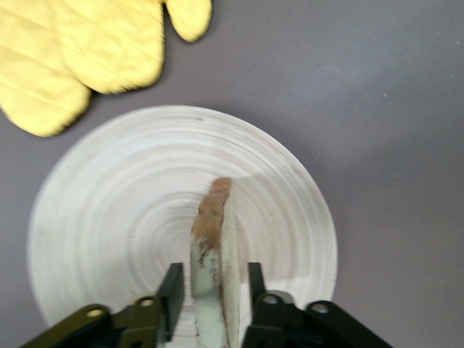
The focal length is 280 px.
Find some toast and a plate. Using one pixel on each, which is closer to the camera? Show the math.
Toast: at (212, 262), depth ≈ 14.1 cm
Plate: at (109, 218), depth ≈ 29.4 cm
Depths: 14.1 < 29.4
Closer to the camera: toast
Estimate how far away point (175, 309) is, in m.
0.135
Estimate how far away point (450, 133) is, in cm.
30.1
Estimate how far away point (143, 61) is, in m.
0.288
